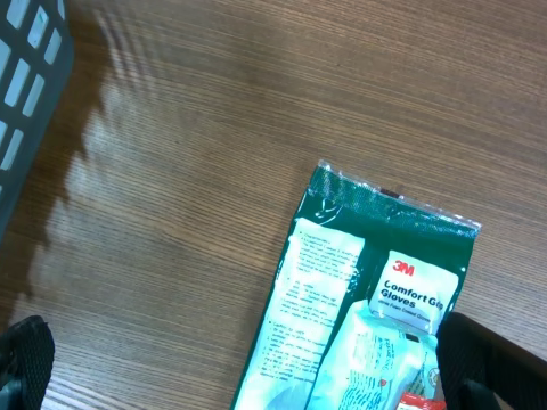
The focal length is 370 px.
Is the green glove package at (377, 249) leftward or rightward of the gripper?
right

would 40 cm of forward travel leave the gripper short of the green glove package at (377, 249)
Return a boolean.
false

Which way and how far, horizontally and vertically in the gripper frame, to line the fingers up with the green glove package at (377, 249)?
9.7 cm to the right; 7.7 cm down

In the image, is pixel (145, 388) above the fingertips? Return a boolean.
false

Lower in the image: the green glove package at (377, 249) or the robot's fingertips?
the robot's fingertips

